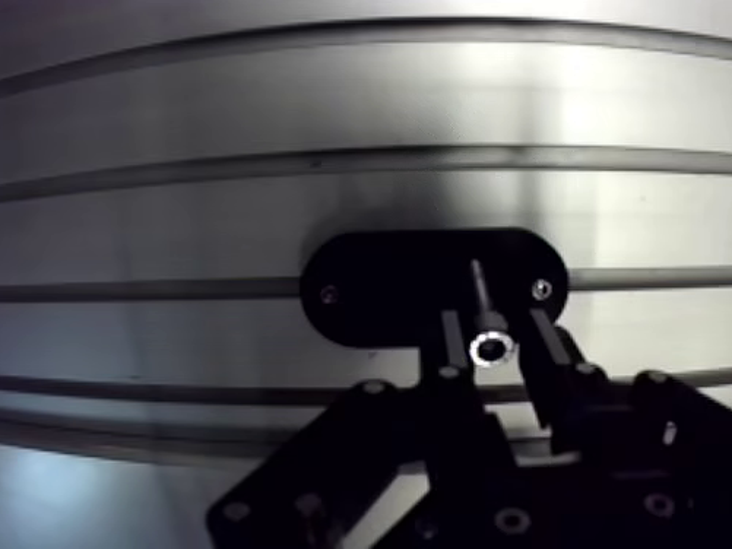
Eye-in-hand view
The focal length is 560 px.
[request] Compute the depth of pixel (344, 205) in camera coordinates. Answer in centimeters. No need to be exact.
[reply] 22
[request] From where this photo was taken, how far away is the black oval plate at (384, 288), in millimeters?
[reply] 212
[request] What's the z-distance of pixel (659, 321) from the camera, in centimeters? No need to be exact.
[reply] 22
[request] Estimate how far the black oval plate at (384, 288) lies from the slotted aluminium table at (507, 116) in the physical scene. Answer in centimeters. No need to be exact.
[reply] 8
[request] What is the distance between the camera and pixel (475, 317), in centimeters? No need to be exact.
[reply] 18
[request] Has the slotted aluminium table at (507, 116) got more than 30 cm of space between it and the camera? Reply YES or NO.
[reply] NO
